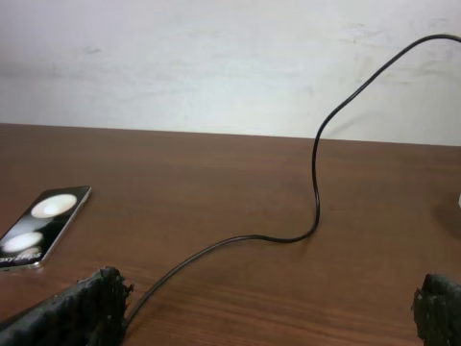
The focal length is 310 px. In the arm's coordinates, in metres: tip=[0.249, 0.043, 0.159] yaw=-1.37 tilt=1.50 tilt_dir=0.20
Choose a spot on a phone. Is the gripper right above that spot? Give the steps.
Phone: at (21, 250)
Spot straight below the gripper: below the picture
Gap right in the picture ≈ -0.305 m
Gap up in the picture ≈ 0.206 m
Picture right, in the arm's axes = (cos(yaw), sin(yaw)) = (cos(-1.37), sin(-1.37)) = (0.199, -0.980)
Picture up, in the arm's axes = (-sin(yaw), cos(yaw)) = (0.980, 0.199)
Move = gap right × picture right + gap up × picture up = -0.305 × (0.199, -0.980) + 0.206 × (0.980, 0.199) = (0.141, 0.340) m
Target = tip + move = (0.249, 0.043) + (0.141, 0.340) = (0.390, 0.383) m
Length of the move = √(0.141² + 0.340²) = 0.368 m
Lined up (within 0.02 m)? 0.368 ≥ 0.02, so no
